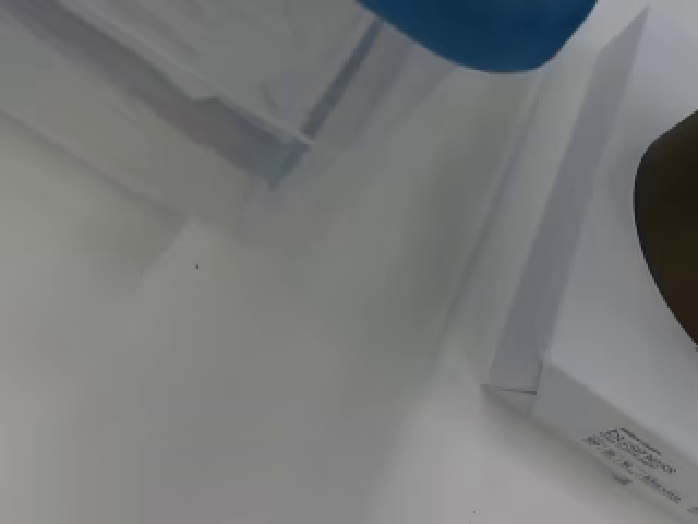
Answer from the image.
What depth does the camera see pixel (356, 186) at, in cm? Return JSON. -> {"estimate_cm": 35.7}
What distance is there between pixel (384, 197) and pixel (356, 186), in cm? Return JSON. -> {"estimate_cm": 1.7}
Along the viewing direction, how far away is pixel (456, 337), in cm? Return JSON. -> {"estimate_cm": 34.8}
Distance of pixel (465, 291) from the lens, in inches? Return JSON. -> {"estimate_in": 14.2}
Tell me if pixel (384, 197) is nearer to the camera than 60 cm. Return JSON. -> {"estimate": true}
